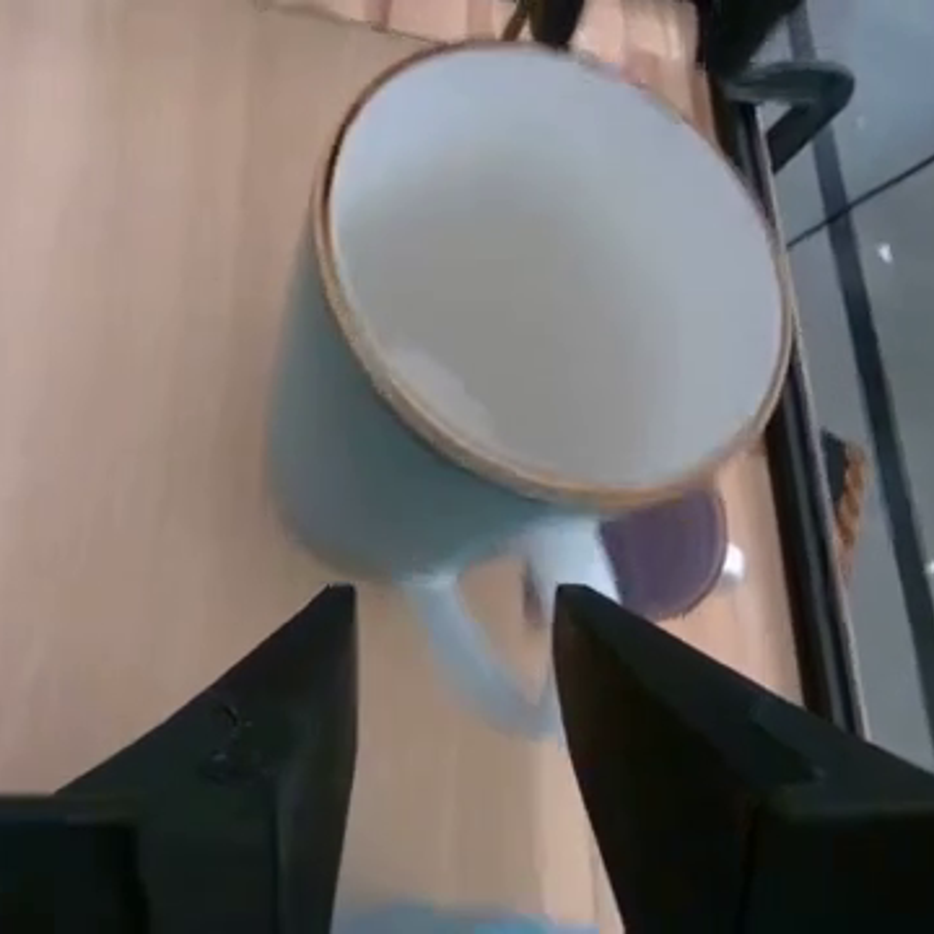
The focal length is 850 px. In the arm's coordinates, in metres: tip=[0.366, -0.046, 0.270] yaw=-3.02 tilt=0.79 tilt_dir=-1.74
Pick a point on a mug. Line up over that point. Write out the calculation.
Mug: pixel (491, 172)
Going straight down, the gripper lands at: (288, 718)
Gap right in the picture ≈ 0.020 m
Gap up in the picture ≈ 0.101 m
Picture right, in the arm's axes = (cos(yaw), sin(yaw)) = (cos(-3.02), sin(-3.02)) = (-0.993, -0.121)
Picture up, in the arm's axes = (-sin(yaw), cos(yaw)) = (0.121, -0.993)
Move = gap right × picture right + gap up × picture up = 0.020 × (-0.993, -0.121) + 0.101 × (0.121, -0.993) = (-0.008, -0.103) m
New position = tip + move = (0.366, -0.046) + (-0.008, -0.103) = (0.358, -0.149) m
Distance to move = √((-0.008)² + (-0.103)²) = 0.103 m
Lined up before the move (within 0.02 m)? 0.103 ≥ 0.02, so no
